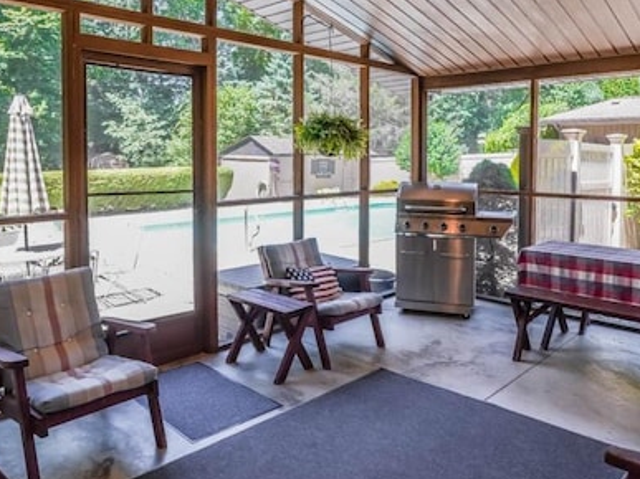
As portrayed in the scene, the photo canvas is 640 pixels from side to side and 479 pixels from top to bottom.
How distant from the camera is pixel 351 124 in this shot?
496 centimetres

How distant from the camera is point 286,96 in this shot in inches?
205

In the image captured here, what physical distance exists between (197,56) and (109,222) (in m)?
1.36

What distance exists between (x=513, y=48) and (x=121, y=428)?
443 cm

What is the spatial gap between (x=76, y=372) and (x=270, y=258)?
6.33 ft

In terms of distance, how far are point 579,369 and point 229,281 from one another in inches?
107

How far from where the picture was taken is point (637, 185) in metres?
5.43

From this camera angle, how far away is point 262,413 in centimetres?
365

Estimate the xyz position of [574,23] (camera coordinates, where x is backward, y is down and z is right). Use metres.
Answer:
(-4.75, -1.67, 1.96)

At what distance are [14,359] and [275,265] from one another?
2.32 metres

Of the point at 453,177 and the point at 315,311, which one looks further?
the point at 453,177

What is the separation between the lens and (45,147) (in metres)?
3.76

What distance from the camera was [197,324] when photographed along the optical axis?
186 inches

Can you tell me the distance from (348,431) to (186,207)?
6.91ft

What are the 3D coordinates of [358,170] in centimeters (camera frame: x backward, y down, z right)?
(-596, -67, 37)

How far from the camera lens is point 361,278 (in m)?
5.15

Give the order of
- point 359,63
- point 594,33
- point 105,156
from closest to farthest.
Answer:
point 105,156, point 594,33, point 359,63

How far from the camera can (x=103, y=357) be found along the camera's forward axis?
11.3ft

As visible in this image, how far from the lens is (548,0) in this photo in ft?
14.5

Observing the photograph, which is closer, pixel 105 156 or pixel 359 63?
pixel 105 156

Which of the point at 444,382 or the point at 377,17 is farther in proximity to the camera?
the point at 377,17

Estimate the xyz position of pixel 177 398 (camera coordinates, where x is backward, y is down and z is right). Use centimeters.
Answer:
(-385, 101, -91)

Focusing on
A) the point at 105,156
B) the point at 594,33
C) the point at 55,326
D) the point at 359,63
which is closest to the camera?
the point at 55,326
